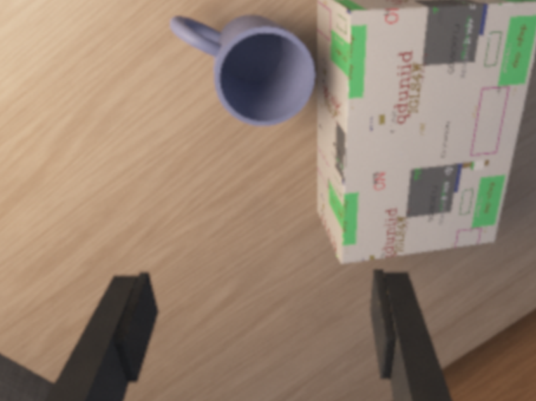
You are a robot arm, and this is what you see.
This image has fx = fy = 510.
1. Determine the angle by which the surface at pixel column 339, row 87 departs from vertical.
~1°.
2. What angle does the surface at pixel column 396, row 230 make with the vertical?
~90°.
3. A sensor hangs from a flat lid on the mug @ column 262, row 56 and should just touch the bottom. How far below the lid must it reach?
~0.077 meters.
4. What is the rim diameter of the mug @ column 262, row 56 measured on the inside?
~0.065 meters.
